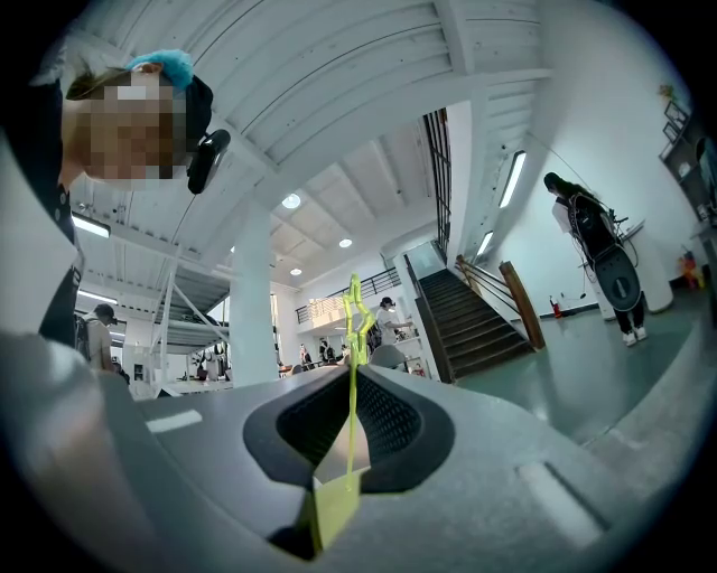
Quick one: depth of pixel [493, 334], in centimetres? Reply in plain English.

From where the picture was taken, pixel [493, 334] is about 215.6 centimetres away.

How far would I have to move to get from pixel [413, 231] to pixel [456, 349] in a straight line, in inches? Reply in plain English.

Pixel [456, 349] lies at a distance from pixel [413, 231] of about 218.7 inches.

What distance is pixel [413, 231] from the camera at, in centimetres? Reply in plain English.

In camera coordinates, pixel [413, 231] has a depth of 676.5 centimetres.

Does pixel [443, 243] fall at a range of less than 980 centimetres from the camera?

yep

